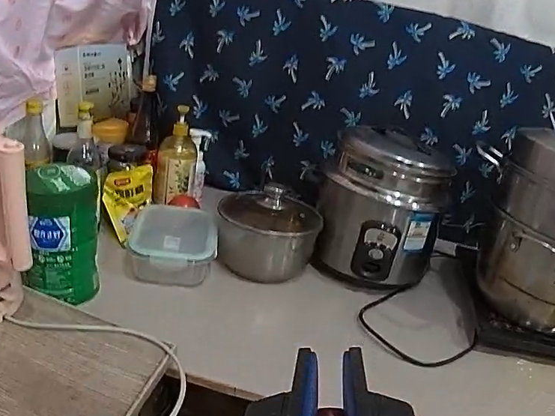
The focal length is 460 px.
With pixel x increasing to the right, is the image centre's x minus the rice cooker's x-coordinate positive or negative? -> negative
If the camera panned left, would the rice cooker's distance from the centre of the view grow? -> yes
